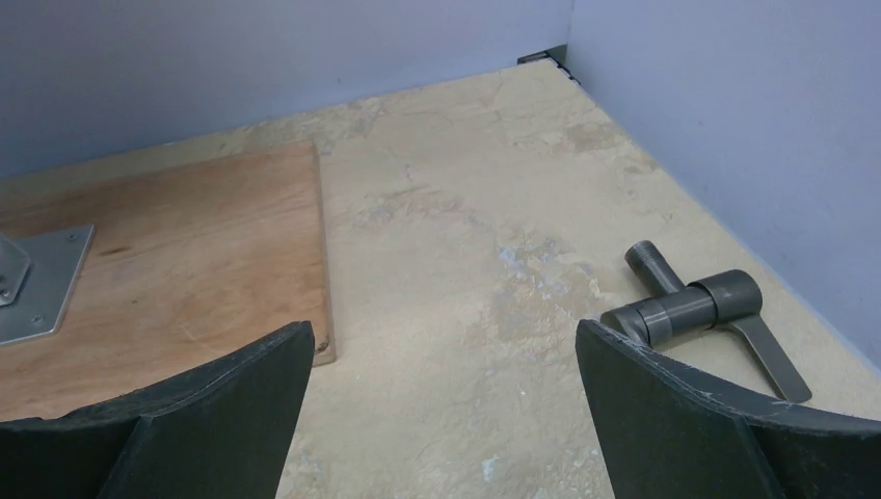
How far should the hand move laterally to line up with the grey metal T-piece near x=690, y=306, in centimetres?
For the grey metal T-piece near x=690, y=306: 13.7 cm to the right.
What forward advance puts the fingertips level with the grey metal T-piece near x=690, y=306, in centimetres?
That'd be 6.9 cm.
